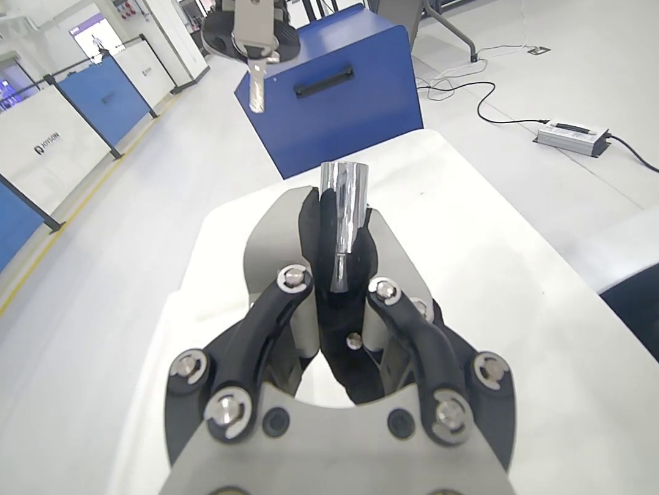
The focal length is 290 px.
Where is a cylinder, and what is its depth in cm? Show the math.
Location: (346, 178)
Edge pixels: (344, 162), (344, 291)
Size in pixels = 291 - 162 = 129 px
Physical size ~ 5.0 cm
Distance = focal length * physical size / size in pixels = 290 * 5.0 / 129 = 11.2 cm
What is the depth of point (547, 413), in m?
0.25
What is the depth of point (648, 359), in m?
0.25
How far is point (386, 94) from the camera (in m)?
0.70
